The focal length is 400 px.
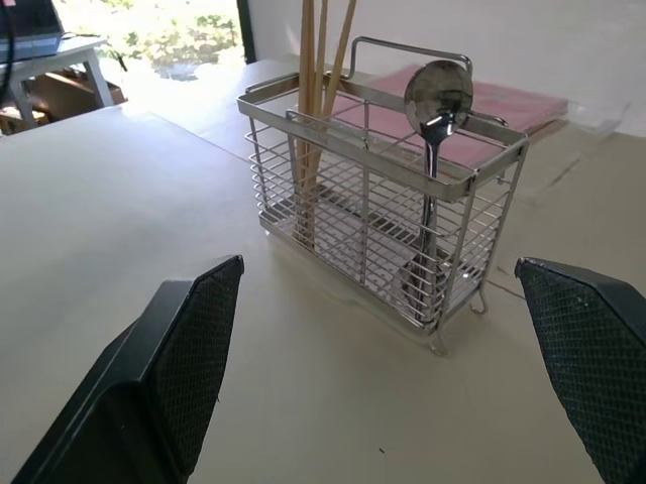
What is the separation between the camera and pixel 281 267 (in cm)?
36.4

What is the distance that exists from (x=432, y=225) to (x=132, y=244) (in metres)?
0.305

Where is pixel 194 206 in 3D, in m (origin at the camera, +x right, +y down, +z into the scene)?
(-0.142, -0.041, 0.456)

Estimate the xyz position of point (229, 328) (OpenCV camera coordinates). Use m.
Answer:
(-0.020, 0.020, 0.092)

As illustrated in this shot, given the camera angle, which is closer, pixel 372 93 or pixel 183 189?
pixel 372 93

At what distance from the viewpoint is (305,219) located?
1.183 ft

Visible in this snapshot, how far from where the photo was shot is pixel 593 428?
0.072 meters

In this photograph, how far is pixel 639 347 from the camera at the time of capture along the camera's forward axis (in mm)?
62

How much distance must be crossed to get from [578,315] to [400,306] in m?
0.237

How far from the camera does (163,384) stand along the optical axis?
0.061 m

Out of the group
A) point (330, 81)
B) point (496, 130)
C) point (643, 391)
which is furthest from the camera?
point (330, 81)

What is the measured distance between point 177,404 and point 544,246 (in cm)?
37.6

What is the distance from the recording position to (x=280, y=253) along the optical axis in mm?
378

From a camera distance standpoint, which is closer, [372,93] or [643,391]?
[643,391]

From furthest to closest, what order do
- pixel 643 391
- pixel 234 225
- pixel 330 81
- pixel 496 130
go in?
pixel 234 225 → pixel 330 81 → pixel 496 130 → pixel 643 391

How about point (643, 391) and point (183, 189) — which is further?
point (183, 189)

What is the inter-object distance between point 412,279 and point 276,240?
0.150 metres

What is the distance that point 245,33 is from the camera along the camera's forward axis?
113.7 centimetres

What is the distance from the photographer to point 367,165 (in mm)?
228

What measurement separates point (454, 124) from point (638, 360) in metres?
0.199

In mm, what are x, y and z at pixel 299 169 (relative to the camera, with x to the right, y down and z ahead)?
(-16, -61, 339)

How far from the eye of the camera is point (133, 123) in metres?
0.669

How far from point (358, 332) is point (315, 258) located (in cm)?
8.4
